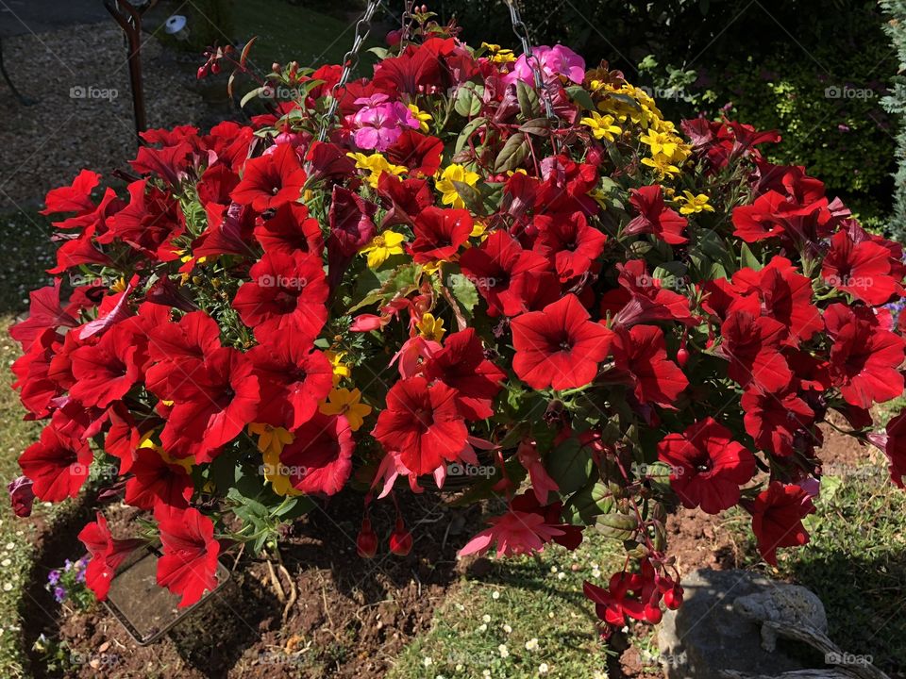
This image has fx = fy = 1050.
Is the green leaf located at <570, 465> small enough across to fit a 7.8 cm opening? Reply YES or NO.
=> YES
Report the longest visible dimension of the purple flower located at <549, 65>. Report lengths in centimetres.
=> Approximately 6.9 cm
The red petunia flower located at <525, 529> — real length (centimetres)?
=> Approximately 8.3 cm
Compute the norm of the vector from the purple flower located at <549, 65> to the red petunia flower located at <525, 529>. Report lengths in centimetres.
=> Approximately 39.9 cm
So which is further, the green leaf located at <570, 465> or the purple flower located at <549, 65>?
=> The purple flower
